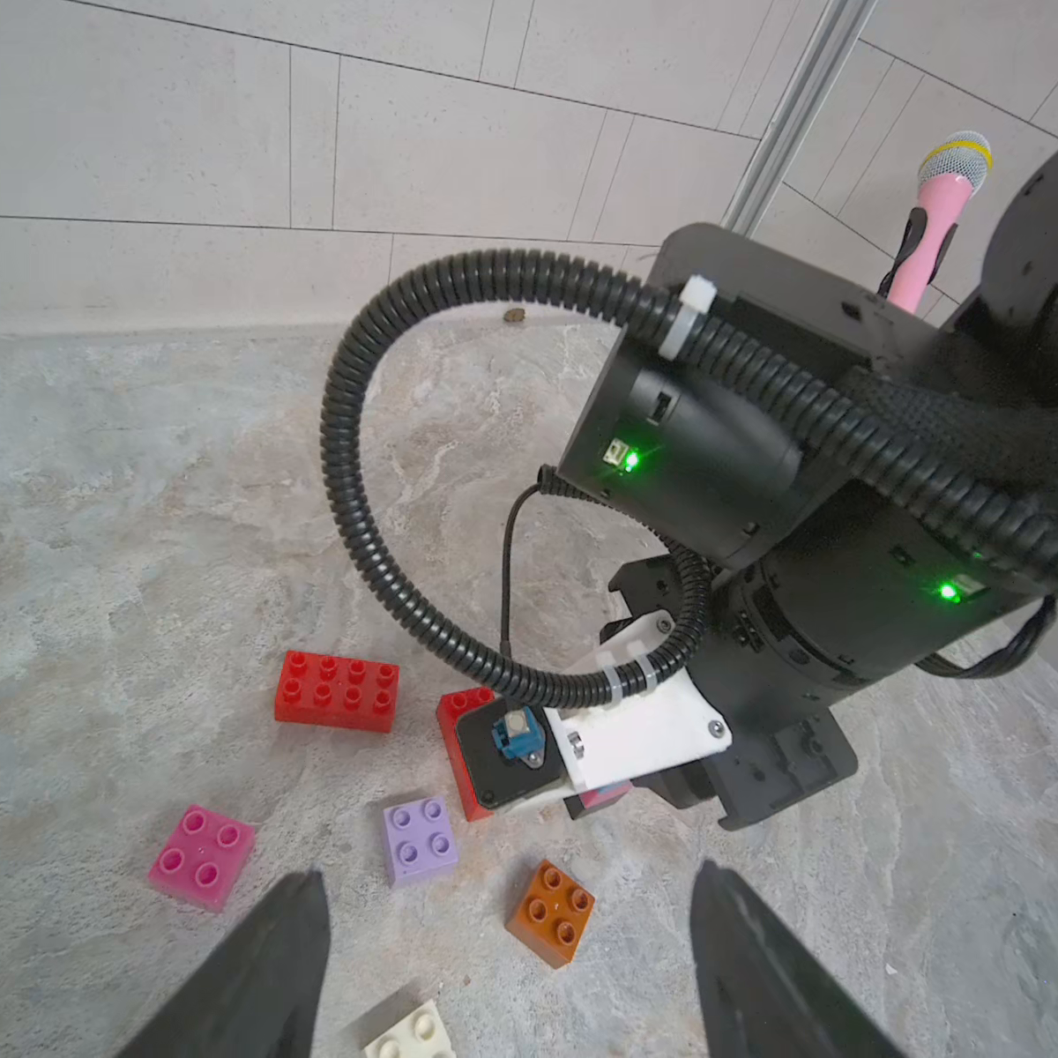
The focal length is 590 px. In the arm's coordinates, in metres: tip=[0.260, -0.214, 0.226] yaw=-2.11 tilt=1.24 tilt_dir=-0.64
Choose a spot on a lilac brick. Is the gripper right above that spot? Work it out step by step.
Lilac brick: pixel (422, 853)
Spot straight below the gripper: (371, 1051)
Error right in the picture ≈ 0.011 m
Error up in the picture ≈ 0.067 m
Picture right, in the arm's axes = (cos(yaw), sin(yaw)) = (cos(-2.11), sin(-2.11)) = (-0.513, -0.858)
Picture up, in the arm's axes = (-sin(yaw), cos(yaw)) = (0.858, -0.513)
Move = error right * picture right + error up * picture up = 0.011 * (-0.513, -0.858) + 0.067 * (0.858, -0.513) = (0.052, -0.044) m
Target = tip + move = (0.260, -0.214) + (0.052, -0.044) = (0.312, -0.258) m
Distance to move = sqrt(0.052^2 + (-0.044)^2) = 0.068 m
Lined up (within 0.02 m)? 0.068 >= 0.02, so no
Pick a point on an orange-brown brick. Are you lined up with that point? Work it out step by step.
Orange-brown brick: pixel (551, 916)
Spot straight below the gripper: (371, 1051)
Error right in the picture ≈ 0.075 m
Error up in the picture ≈ 0.047 m
Picture right, in the arm's axes = (cos(yaw), sin(yaw)) = (cos(-2.11), sin(-2.11)) = (-0.513, -0.858)
Picture up, in the arm's axes = (-sin(yaw), cos(yaw)) = (0.858, -0.513)
Move = error right * picture right + error up * picture up = 0.075 * (-0.513, -0.858) + 0.047 * (0.858, -0.513) = (0.002, -0.088) m
Target = tip + move = (0.260, -0.214) + (0.002, -0.088) = (0.262, -0.302) m
Distance to move = sqrt(0.002^2 + (-0.088)^2) = 0.088 m
Lined up (within 0.02 m)? 0.088 >= 0.02, so no
